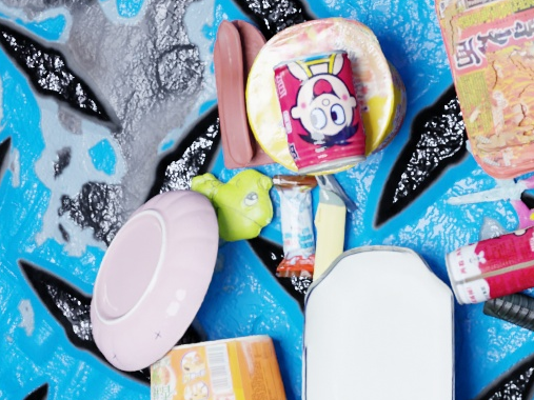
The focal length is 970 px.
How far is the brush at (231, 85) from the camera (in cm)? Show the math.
Opposite edges: (237, 20), (247, 167)
True size across the line of sight ≈ 14.5 cm
Apparent size = √((247 − 237)² + (167 − 20)²) = 147 px
Distance = focal length × true size ÷ apparent size = 970 × 14.5 ÷ 147 = 95.7 cm
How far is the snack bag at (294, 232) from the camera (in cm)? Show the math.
Opposite edges: (294, 175), (294, 277)
True size across the line of sight ≈ 10.2 cm
Apparent size = 277 − 175 = 102 px
Distance = focal length × true size ÷ apparent size = 970 × 10.2 ÷ 102 = 97.0 cm
